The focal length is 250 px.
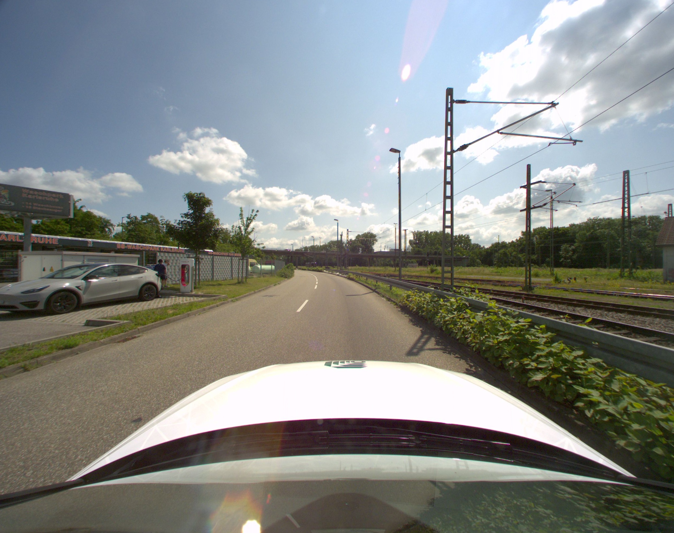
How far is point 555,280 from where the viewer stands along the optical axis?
25.1 metres

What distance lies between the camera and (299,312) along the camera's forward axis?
8.34 m

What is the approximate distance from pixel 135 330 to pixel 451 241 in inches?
369

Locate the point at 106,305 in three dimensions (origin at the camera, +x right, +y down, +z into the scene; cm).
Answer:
(-902, 154, 967)

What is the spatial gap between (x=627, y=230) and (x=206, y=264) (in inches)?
1748

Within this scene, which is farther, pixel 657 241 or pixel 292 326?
pixel 657 241

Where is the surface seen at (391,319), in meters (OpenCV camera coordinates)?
(1.40, 1.50, 7.04)

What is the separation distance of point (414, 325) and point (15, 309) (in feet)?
37.2

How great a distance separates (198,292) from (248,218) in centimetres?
925

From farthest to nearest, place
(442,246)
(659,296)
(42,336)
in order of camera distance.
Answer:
1. (659,296)
2. (442,246)
3. (42,336)

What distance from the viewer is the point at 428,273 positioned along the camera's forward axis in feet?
140

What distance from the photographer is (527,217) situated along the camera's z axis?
56.4 feet

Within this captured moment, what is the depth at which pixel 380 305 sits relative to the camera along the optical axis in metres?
9.57

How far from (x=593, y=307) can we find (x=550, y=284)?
13.2m

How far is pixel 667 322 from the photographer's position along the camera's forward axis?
7813mm

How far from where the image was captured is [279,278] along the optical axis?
27.8 metres

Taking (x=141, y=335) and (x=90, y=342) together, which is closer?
(x=90, y=342)

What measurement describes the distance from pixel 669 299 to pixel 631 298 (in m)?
1.57

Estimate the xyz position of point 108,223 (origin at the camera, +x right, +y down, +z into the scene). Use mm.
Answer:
(-64362, -11133, 69501)

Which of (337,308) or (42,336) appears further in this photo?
(337,308)

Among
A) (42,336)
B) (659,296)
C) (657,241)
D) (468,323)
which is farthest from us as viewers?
(657,241)

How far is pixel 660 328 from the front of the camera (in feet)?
22.7

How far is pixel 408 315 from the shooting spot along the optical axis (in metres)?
7.38
